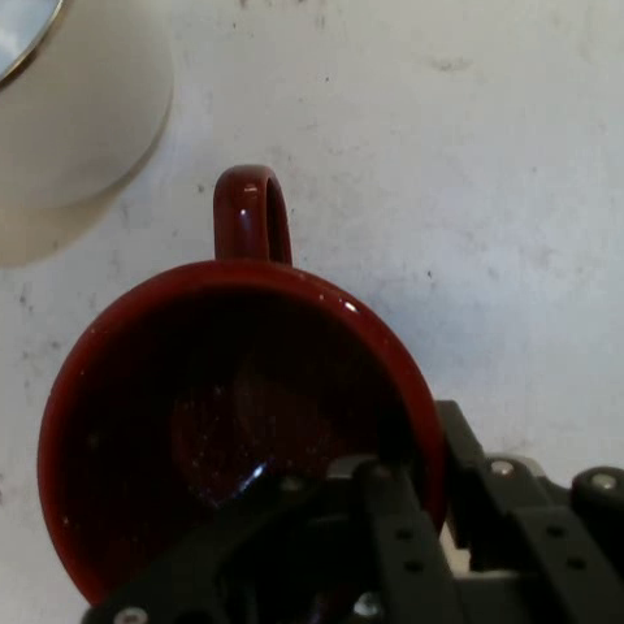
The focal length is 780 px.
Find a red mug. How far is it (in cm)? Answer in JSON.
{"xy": [237, 369], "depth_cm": 22.7}
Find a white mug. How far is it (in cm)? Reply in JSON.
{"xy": [34, 100], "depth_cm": 21.4}
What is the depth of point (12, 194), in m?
0.272
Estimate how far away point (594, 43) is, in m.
0.276
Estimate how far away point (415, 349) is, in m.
0.273
